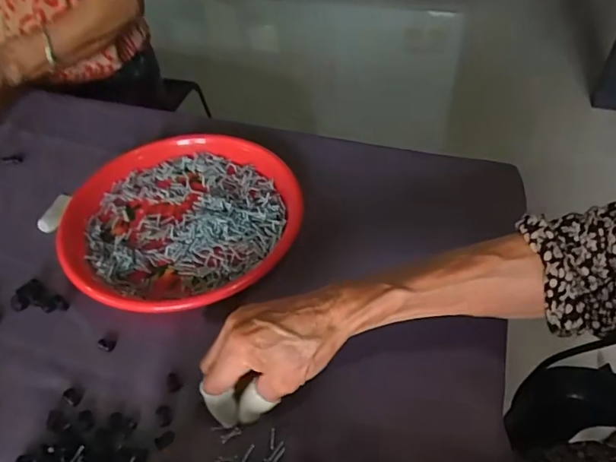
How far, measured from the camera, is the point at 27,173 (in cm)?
59.1

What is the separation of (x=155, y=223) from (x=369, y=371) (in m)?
0.268

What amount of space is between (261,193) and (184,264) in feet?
0.392

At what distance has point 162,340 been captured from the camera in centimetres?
43.0

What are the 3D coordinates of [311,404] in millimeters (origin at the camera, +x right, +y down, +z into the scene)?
(3, 137, 388)

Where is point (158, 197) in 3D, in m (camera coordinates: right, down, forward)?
(-0.165, -0.037, 0.545)

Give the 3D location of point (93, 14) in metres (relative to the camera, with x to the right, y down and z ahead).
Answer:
(-0.288, -0.292, 0.664)

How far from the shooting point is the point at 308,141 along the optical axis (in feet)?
1.969

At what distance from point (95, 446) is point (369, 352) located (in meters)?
0.224

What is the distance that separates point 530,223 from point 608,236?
0.159ft

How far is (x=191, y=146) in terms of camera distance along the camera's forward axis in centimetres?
57.4

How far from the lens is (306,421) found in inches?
14.94

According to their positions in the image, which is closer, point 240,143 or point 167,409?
point 167,409

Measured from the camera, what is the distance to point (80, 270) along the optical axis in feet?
1.510

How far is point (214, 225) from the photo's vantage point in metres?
0.499

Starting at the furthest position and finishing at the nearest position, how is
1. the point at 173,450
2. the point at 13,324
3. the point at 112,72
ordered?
the point at 112,72 > the point at 13,324 > the point at 173,450

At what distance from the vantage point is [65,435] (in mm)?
375

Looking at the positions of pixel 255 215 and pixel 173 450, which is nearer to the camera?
pixel 173 450

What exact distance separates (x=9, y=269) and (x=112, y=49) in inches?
17.34

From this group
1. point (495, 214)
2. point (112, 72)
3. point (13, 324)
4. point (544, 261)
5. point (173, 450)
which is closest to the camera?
point (544, 261)

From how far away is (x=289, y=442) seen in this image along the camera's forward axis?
1.210 ft

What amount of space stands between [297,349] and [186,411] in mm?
123

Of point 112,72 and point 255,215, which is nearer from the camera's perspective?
point 255,215
